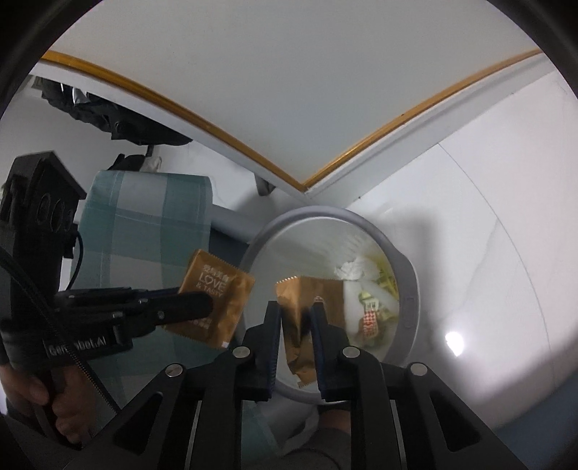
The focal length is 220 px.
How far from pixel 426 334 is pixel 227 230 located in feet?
1.313

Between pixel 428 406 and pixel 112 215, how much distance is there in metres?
0.351

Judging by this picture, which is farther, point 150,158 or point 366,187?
point 150,158

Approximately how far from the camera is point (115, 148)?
4.771 ft

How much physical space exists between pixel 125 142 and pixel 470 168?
8.599ft

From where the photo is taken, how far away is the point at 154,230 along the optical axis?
275 mm

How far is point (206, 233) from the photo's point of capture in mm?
337

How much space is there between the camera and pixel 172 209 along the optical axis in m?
0.301

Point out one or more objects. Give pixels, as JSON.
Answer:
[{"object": "crumpled brown wrapper", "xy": [311, 289]}]

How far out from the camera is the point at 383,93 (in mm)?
225

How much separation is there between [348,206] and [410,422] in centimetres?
43.6

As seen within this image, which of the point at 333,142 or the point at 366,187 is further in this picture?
the point at 366,187

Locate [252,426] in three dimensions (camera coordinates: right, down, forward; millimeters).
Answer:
(-53, 221, 214)

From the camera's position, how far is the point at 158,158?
1.470 metres

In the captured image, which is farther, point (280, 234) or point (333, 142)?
point (333, 142)

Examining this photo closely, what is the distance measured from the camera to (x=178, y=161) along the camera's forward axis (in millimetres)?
1157

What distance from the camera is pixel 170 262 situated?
277 mm

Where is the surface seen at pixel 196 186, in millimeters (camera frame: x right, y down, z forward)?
(-167, -112, 342)
